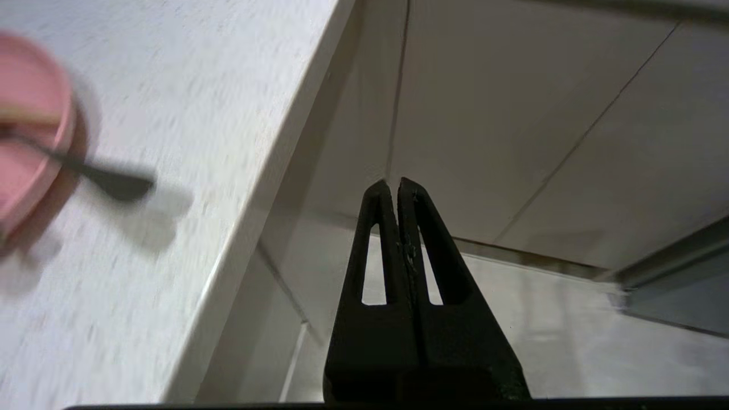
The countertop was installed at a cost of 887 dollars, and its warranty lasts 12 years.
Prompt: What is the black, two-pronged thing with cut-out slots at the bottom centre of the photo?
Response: a gripper

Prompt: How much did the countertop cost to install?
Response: 887 dollars

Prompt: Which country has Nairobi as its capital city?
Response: Kenya

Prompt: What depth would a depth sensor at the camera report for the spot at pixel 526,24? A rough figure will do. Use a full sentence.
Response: From the lens, the spot at pixel 526,24 is about 18 inches away.

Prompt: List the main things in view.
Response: gripper, countertop, pink dish, utensil, cabinets, floor

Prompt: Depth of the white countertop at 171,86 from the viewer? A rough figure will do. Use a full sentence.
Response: The white countertop at 171,86 has a depth from the camera of 9 inches.

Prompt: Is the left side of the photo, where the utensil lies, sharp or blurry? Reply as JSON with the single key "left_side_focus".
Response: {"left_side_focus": "blurry"}

